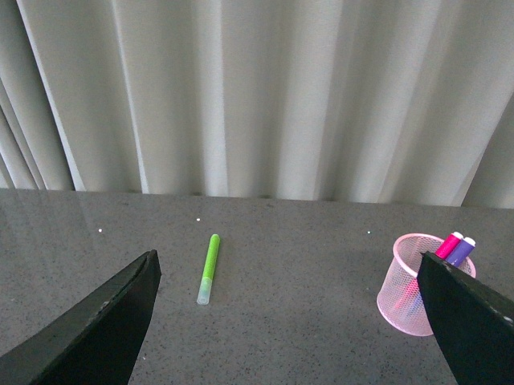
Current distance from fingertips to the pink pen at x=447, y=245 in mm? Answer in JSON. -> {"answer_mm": 320}
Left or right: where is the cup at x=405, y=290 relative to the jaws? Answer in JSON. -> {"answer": "right"}
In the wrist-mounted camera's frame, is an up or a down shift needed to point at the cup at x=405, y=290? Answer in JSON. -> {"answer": "down"}
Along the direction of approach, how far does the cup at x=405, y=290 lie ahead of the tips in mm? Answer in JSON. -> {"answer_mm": 195}
